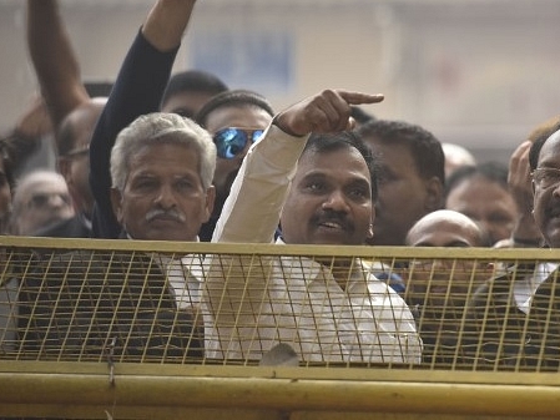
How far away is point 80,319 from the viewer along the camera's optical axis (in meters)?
8.75

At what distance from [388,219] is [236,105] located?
89cm

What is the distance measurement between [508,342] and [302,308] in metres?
0.70

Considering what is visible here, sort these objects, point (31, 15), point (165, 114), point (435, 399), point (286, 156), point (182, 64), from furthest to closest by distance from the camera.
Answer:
point (182, 64), point (31, 15), point (165, 114), point (286, 156), point (435, 399)

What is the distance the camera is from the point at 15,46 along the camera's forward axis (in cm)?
4444

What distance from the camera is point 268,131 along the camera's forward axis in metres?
9.58

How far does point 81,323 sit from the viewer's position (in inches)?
348

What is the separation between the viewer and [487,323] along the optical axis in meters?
8.77

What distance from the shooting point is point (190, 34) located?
149ft

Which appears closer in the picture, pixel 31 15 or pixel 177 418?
pixel 177 418

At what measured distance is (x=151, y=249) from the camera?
8320 mm

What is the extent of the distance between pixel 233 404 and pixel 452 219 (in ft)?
15.2

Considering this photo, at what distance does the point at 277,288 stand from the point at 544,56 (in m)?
38.5

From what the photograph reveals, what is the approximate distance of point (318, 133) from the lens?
1044 centimetres

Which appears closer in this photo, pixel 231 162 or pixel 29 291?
pixel 29 291

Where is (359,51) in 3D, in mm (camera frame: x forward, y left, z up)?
(47312, -982, 1949)

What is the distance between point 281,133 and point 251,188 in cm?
16

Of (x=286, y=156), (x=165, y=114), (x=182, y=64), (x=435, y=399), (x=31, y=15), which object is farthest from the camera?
(x=182, y=64)

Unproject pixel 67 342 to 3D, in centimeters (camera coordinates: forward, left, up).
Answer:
(870, 48, -30)

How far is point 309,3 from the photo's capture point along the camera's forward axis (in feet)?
163

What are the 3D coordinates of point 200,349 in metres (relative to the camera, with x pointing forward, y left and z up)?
(8.40, 0.17, -0.31)

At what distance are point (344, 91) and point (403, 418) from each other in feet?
5.35

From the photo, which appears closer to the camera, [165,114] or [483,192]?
[165,114]
